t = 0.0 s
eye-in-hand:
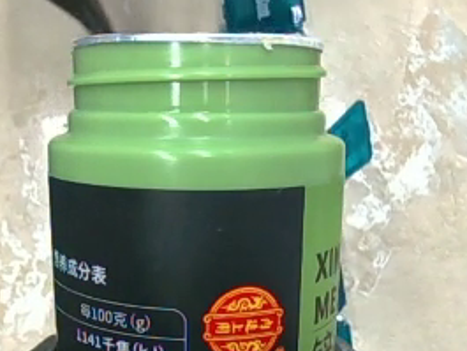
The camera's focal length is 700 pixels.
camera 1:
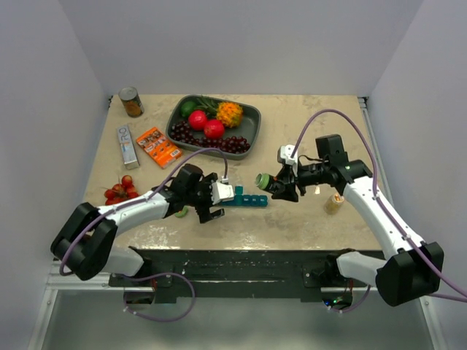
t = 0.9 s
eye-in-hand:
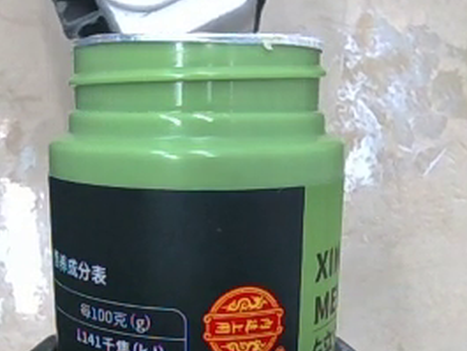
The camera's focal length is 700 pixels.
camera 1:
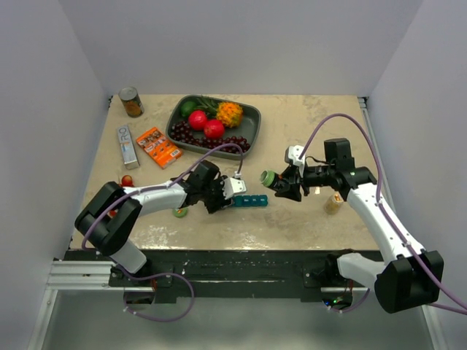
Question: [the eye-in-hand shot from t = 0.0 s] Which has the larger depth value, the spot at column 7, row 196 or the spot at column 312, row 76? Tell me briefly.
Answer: Farther: the spot at column 7, row 196

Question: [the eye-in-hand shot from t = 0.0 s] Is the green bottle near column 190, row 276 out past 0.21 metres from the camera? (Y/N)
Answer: N

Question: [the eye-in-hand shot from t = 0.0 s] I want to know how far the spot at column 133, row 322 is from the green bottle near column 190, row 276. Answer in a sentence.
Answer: It's about 0.011 metres.

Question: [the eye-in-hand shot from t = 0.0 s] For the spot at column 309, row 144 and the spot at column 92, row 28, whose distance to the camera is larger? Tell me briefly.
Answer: The spot at column 92, row 28, I'd say.

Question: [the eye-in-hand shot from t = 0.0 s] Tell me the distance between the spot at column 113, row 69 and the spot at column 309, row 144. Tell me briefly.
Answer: Looks like 0.030 metres.

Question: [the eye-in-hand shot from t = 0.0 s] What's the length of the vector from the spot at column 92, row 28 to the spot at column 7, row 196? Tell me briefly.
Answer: Somewhere around 0.100 metres.

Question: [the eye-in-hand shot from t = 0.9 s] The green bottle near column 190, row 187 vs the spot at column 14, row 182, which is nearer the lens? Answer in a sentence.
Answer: That's the green bottle near column 190, row 187.

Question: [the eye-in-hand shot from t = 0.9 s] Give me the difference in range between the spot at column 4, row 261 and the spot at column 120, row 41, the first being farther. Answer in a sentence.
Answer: Depth difference is 0.239 metres.

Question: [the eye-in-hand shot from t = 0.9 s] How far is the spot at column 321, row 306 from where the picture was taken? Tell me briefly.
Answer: Approximately 0.108 metres.

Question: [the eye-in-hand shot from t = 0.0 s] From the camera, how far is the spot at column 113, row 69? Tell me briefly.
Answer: Looks like 0.100 metres.

